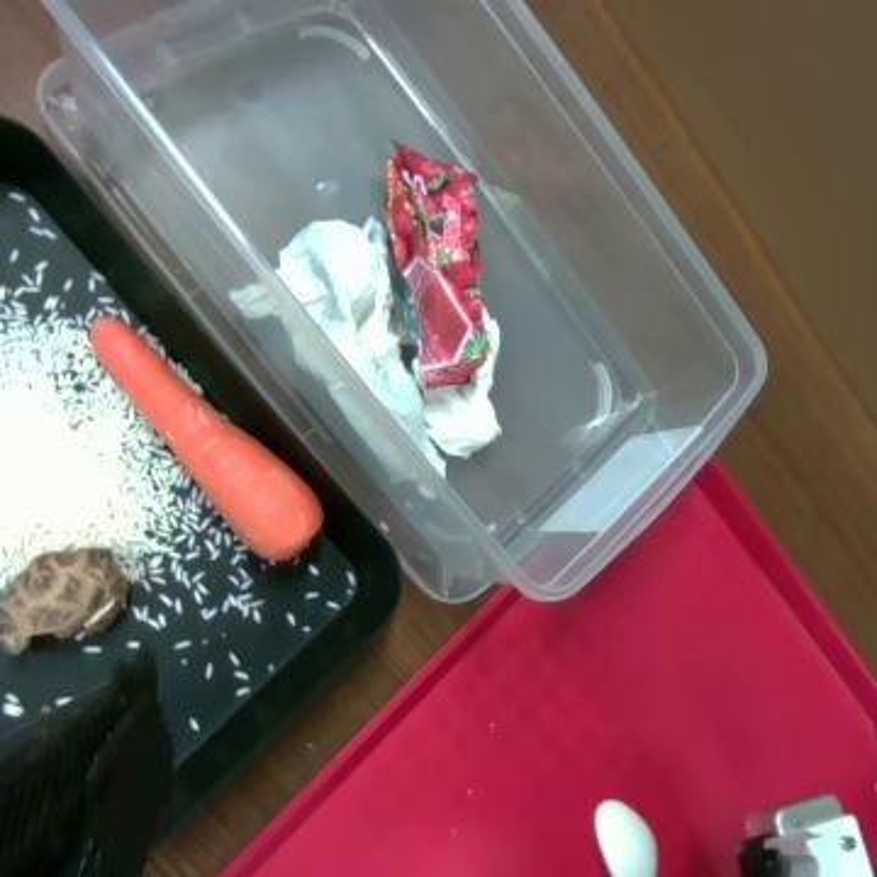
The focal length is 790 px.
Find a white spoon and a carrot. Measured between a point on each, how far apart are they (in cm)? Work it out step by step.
White spoon: at (624, 836), depth ≈ 42.7 cm
Carrot: at (266, 503), depth ≈ 34.4 cm
Difference in the image plane ≈ 25.0 cm
Depth difference = 42.7 - 34.4 = 8.3 cm
Straight-line distance = sqrt(difference in the image plane^2 + depth difference^2) = sqrt(25.0^2 + 8.3^2) = 26.3 cm
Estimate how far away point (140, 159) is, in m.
0.33
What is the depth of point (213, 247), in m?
0.34
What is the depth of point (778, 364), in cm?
55.5
